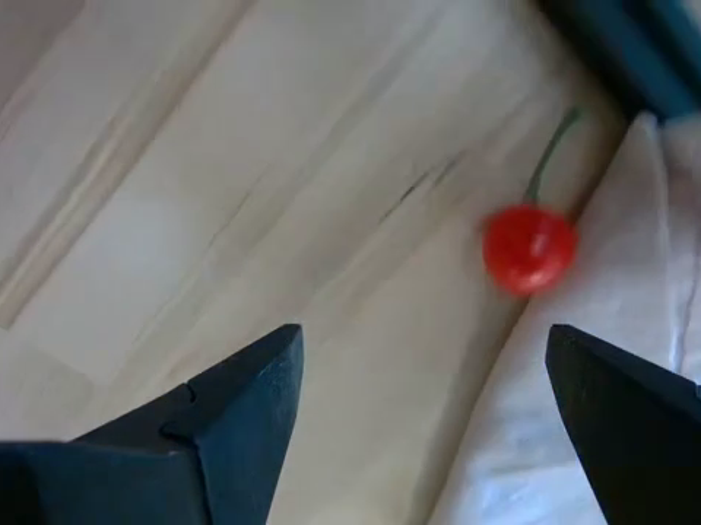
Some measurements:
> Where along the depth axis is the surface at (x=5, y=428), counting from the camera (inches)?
6.5
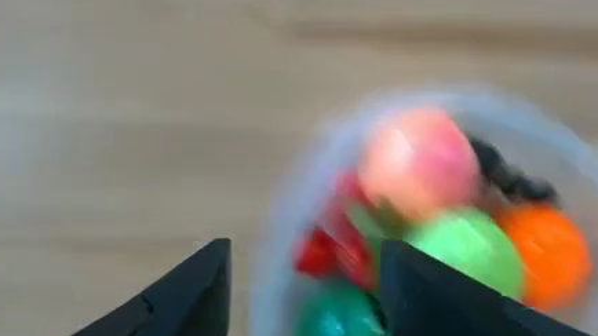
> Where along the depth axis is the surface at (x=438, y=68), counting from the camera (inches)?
9.2
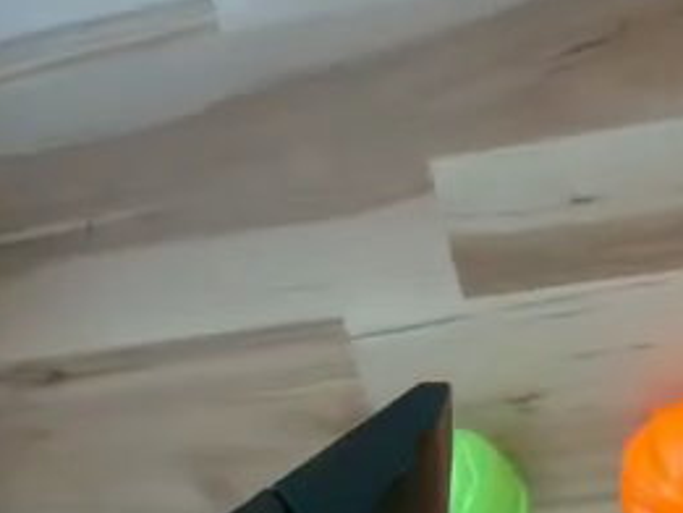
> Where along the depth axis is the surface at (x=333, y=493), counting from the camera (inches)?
3.0
